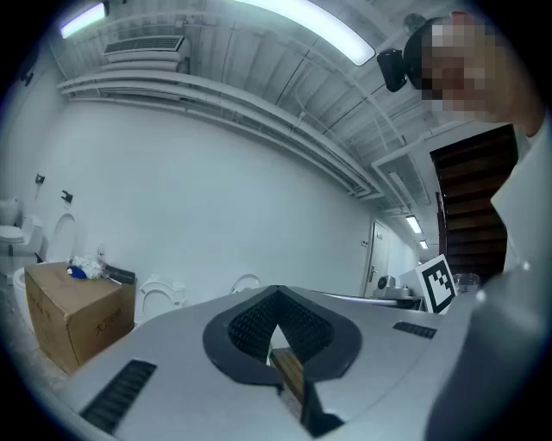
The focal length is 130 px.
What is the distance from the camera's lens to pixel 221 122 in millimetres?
1321

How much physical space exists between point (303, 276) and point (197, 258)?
119.0 centimetres

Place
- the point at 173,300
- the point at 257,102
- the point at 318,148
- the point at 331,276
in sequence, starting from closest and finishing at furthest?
the point at 173,300 → the point at 257,102 → the point at 318,148 → the point at 331,276

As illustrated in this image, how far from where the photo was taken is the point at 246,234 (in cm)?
129.7

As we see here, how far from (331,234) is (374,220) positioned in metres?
1.481

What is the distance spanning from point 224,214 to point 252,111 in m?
1.116

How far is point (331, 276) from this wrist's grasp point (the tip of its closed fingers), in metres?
1.927

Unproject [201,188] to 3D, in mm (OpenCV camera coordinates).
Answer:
(-741, -322, 1164)

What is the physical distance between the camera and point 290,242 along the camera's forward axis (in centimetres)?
149.5

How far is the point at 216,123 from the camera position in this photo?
1292 mm

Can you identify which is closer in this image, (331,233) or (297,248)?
(297,248)

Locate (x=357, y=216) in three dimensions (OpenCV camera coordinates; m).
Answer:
(1.481, -0.075, 2.159)

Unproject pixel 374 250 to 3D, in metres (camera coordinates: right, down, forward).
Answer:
(2.033, 0.613, 2.291)

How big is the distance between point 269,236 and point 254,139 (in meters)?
1.228

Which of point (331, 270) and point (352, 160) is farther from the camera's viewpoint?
point (331, 270)

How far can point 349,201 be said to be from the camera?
6.900 ft

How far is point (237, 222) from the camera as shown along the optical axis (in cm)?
127.7

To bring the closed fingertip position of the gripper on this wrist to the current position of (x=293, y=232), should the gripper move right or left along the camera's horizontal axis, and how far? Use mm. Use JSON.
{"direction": "right", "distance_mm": 197}

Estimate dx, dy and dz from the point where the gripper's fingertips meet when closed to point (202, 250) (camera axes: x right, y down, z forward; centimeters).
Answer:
(-69.7, 22.2, 99.2)

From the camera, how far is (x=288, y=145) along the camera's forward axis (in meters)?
1.464

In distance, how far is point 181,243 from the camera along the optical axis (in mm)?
1030

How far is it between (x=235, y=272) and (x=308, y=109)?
1.975 meters

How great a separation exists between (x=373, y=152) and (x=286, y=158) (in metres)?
1.282

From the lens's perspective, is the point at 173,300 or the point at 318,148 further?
the point at 318,148

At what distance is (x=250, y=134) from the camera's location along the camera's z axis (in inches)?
57.70

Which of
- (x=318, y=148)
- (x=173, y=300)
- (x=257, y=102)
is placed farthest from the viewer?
(x=318, y=148)

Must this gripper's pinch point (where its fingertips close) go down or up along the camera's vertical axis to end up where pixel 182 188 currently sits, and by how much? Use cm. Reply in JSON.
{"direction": "up", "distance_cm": 37.0}
